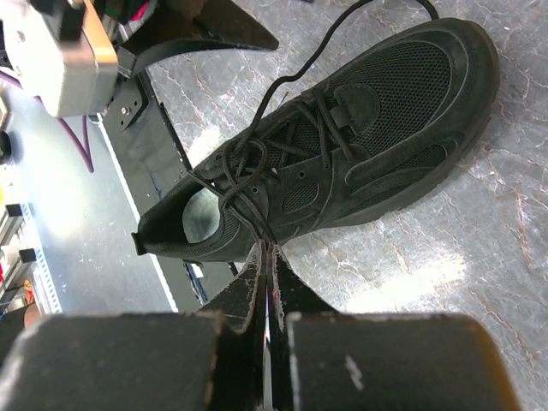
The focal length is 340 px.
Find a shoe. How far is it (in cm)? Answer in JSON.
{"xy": [351, 151], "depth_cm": 19.7}
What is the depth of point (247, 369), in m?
0.054
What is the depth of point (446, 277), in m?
0.241
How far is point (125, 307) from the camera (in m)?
0.501
